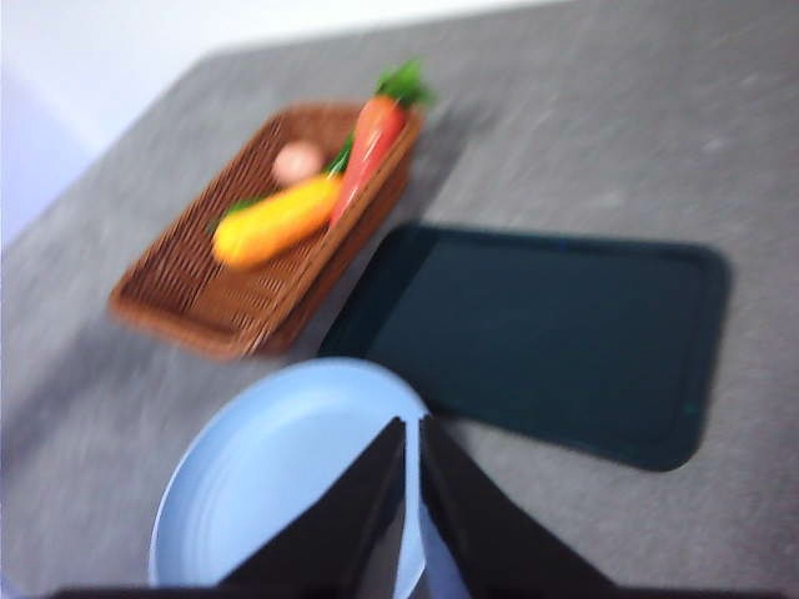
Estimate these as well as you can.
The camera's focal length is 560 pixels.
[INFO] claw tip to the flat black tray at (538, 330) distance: 27.0 centimetres.
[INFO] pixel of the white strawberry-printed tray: Not in view.
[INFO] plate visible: Yes.
